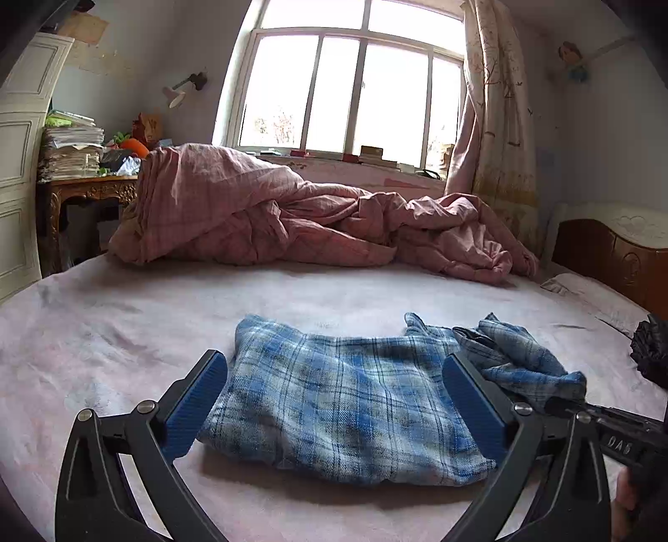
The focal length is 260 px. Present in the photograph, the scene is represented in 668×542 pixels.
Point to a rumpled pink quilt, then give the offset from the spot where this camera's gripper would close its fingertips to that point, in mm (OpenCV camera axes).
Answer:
[251,209], offset (-181, -191, 413)

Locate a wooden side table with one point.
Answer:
(89, 193)

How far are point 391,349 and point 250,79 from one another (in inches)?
71.06

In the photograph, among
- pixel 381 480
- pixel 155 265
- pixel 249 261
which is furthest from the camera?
pixel 249 261

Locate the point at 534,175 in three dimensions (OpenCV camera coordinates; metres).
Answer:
(1.075, -0.545, 0.952)

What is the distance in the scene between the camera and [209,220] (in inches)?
18.49

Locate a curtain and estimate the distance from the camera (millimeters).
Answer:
(497, 109), 921 millimeters

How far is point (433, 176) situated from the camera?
4.081ft

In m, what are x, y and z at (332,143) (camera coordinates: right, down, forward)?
(0.006, -0.800, 1.371)

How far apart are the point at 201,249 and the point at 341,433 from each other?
480 mm

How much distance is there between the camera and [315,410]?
169 millimetres

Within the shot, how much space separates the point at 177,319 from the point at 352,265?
0.451 m

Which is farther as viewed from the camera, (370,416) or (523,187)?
(523,187)

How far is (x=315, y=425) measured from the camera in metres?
0.155

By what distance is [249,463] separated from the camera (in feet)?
0.456

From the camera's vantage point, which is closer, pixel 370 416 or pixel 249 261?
pixel 370 416

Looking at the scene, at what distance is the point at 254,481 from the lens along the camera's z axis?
0.412 feet

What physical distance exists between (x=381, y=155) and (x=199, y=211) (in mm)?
1101

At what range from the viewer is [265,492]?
0.120m

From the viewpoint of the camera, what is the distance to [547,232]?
1.227 meters

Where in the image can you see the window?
[347,88]
